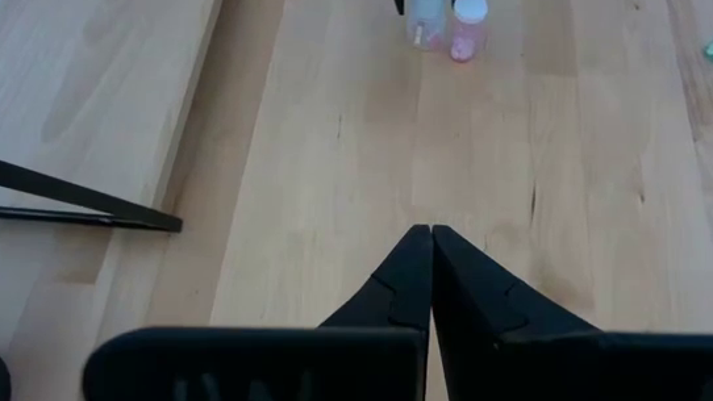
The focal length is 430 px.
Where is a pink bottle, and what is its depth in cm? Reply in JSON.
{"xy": [471, 4], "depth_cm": 34.1}
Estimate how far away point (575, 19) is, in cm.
41.2
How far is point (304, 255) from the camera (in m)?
0.331
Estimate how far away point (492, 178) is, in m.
0.352
